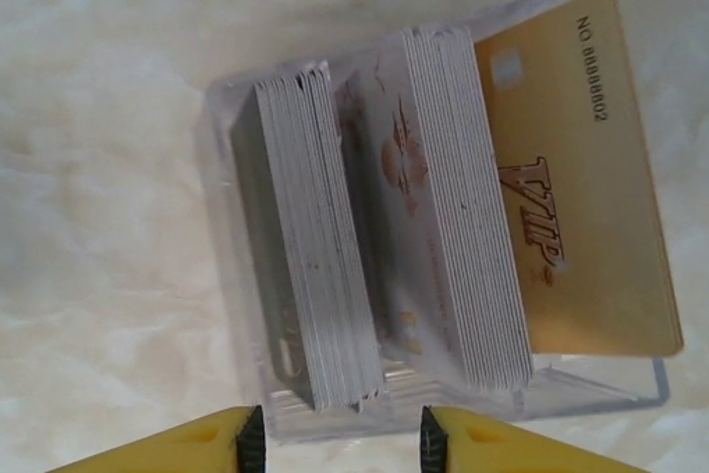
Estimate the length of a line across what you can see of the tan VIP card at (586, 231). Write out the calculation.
Actual size ≈ 8.4 cm
Edges: (545, 11), (609, 354)
Size in pixels = √((609 − 545)² + (354 − 11)²) = 349 px
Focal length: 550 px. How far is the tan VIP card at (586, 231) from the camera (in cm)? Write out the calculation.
Depth = focal length × actual size ÷ size in pixels = 550 × 8.4 ÷ 349 = 13.2 cm
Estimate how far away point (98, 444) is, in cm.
19.9
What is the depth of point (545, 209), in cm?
13.9
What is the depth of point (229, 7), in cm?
19.8
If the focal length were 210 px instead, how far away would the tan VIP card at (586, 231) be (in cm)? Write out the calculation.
Depth = focal length × actual size ÷ size in pixels = 210 × 8.4 ÷ 349 = 5.1 cm
